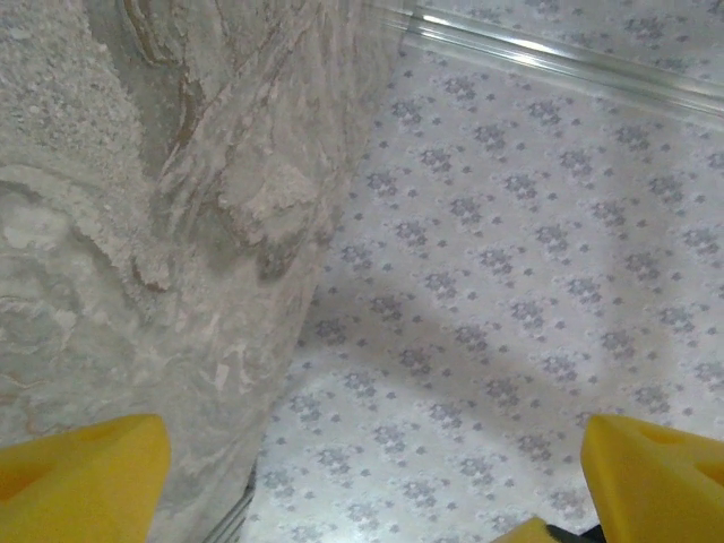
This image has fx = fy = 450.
**Question:** How far is the flowery wall located at column 509, row 226 from me, looking through this camera? Give it in mm. Return JSON.
**Answer:** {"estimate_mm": 645}

**Question:** distance from camera to the marble table located at column 136, row 226? Give it in mm. Return JSON.
**Answer:** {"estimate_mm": 196}

**Question:** If I'm looking through this camera, how far away is the point at column 407, row 115? Give it in mm. Return JSON.
**Answer:** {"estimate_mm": 671}

